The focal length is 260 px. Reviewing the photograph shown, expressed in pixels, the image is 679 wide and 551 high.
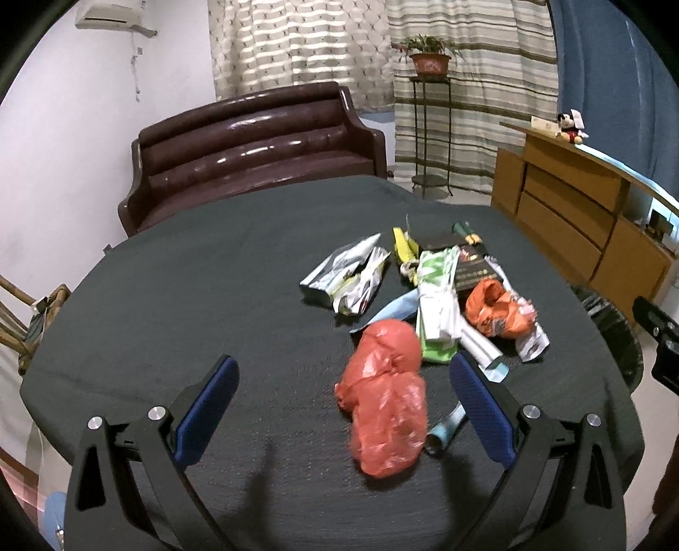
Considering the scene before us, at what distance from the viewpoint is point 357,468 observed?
115 mm

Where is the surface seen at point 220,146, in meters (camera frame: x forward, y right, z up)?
(1.619, -0.938, 1.060)

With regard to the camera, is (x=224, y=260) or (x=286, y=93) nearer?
(x=224, y=260)

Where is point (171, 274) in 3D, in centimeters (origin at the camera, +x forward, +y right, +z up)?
(28.5, -22.4, 1.4)

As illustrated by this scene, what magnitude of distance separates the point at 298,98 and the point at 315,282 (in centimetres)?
207.7

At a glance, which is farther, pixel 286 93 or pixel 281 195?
pixel 286 93

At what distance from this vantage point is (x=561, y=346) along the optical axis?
0.150m

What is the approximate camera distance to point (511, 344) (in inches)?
6.46

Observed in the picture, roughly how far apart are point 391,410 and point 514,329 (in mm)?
110

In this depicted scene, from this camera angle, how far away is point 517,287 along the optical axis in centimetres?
20.8

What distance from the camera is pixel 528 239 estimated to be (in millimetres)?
271

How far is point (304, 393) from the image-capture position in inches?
6.13

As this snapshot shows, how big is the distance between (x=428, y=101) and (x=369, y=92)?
1.697 ft

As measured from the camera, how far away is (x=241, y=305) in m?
0.228

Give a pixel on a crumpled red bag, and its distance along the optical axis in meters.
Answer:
(387, 399), 0.102 meters

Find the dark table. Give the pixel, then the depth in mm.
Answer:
(191, 297), 244 mm

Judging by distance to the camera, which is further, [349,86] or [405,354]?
[349,86]

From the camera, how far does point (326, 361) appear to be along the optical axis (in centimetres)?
17.5

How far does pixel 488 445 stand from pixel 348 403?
0.235 feet
